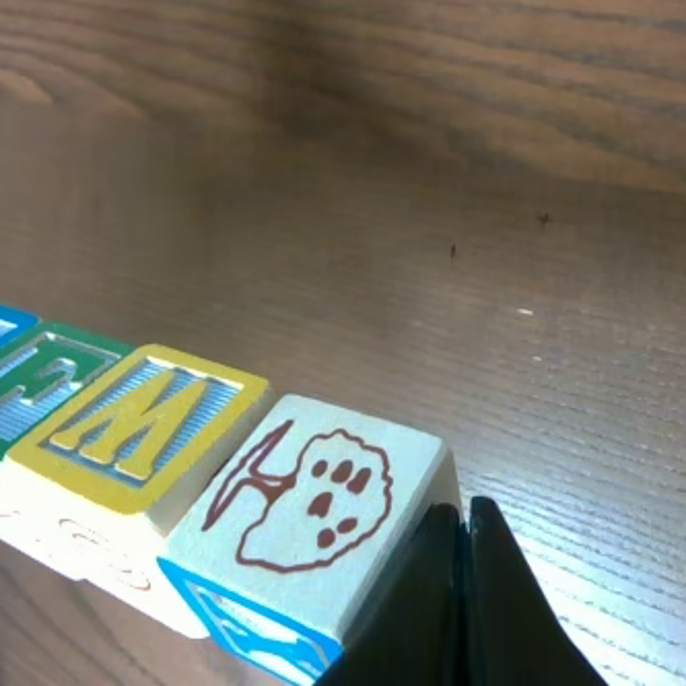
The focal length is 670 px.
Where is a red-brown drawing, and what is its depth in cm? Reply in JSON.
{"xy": [328, 501], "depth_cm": 9.1}
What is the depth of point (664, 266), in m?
0.228
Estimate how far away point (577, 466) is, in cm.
23.5
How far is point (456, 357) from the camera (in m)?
0.256
